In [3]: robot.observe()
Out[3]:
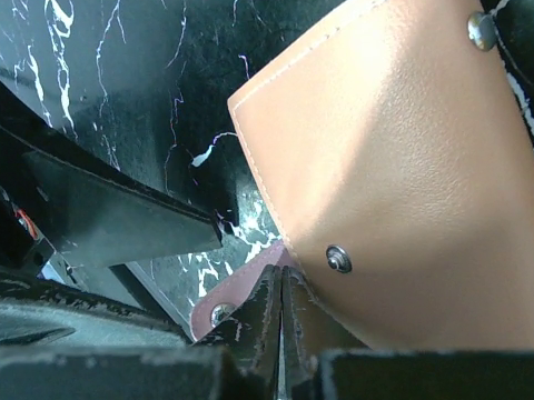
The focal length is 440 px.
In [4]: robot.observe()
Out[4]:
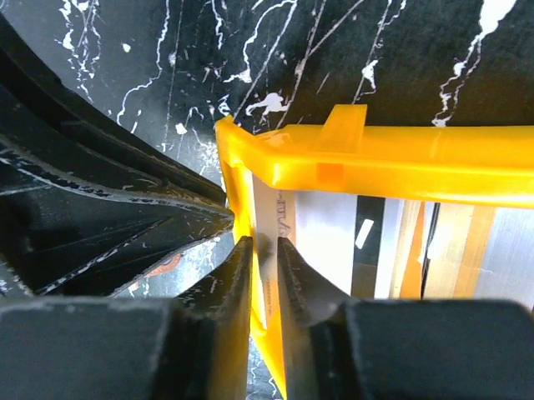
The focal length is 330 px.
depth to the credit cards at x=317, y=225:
161mm.
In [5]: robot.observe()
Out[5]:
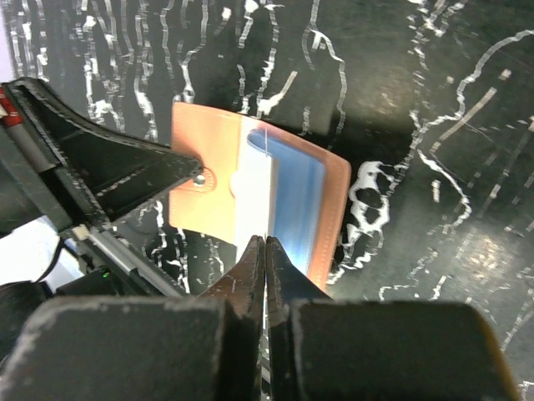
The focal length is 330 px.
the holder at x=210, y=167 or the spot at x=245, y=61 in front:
The spot at x=245, y=61.
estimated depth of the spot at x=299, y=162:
181mm.
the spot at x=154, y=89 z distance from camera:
277mm.
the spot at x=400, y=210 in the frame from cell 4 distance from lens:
137mm.
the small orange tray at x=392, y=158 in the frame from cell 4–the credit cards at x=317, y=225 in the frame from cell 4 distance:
82mm.
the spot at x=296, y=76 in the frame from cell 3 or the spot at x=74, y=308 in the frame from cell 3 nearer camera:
The spot at x=296, y=76 in the frame from cell 3.
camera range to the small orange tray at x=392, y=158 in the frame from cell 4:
82mm.
